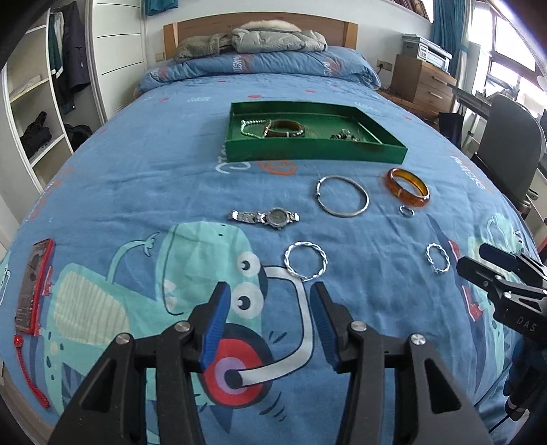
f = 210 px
Question: What distance is the silver watch from the camera at? Use millimetres. Digits only.
Answer: 219

Question: What is the depth value of the spot at (189, 259)? Use millimetres. Digits only.
Answer: 187

Question: Given the spot at (415, 95) and the green tray at pixel (318, 154), return the one closer to the camera.
Answer: green tray at pixel (318, 154)

